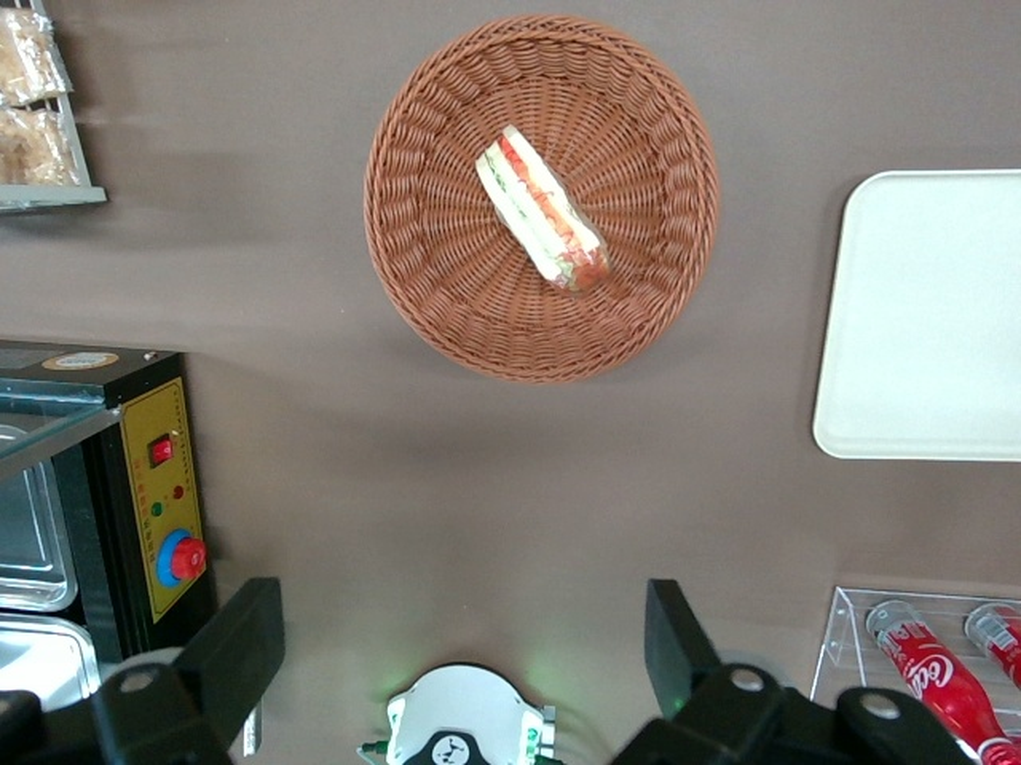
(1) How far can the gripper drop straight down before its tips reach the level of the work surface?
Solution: About 17.6 in.
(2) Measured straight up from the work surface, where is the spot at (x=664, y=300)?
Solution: About 1.9 in.
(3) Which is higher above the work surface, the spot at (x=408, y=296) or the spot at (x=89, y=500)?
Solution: The spot at (x=89, y=500).
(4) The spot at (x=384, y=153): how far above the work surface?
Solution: About 2.1 in.
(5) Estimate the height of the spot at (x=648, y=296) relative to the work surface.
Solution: About 1.3 in.
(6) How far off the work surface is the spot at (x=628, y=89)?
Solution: About 1.1 in.
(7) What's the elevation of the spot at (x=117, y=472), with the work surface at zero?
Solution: About 4.7 in.
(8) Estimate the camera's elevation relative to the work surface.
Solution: About 23.0 in.
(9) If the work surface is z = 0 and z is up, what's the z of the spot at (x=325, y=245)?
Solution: About 0.0 in.
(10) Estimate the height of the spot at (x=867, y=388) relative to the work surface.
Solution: About 0.0 in.
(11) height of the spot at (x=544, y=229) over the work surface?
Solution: About 4.3 in.
